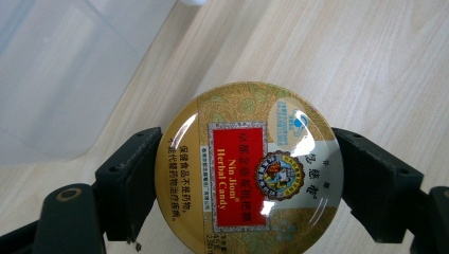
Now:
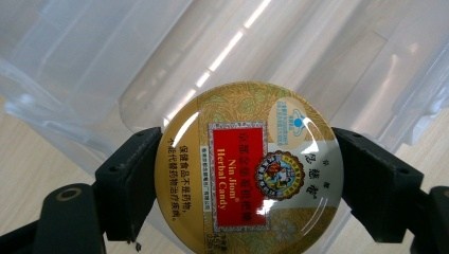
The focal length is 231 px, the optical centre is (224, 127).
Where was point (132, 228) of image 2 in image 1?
on the gripper
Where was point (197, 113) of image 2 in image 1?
moved
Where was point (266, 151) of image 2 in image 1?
moved
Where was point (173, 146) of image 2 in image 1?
moved
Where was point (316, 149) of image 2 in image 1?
moved
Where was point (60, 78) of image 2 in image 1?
out of view
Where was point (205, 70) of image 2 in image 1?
out of view
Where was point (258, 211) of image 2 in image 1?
moved
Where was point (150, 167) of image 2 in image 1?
on the gripper
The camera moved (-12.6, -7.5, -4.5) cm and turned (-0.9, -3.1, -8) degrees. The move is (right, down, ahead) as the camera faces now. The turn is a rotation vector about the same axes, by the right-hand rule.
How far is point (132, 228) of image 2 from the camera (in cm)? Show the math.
Match in image 1: it moves with the camera, so can't triangulate
Estimated depth: about 6.9 cm
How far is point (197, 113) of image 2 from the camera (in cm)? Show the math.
Match in image 1: it moved, so can't triangulate
Estimated depth: about 7.9 cm
